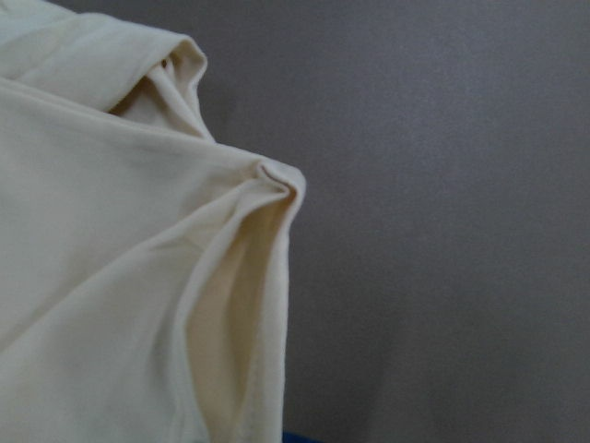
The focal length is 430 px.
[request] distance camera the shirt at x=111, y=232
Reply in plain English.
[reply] The depth is 14.6 centimeters.
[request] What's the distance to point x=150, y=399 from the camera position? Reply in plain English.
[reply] Roughly 14.4 centimeters from the viewpoint.
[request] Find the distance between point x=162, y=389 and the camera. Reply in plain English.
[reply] About 14.5 centimeters.
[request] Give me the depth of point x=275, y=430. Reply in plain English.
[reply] Approximately 14.4 centimeters.
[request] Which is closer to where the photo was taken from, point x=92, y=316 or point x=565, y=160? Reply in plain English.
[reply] Point x=92, y=316 sits closer.
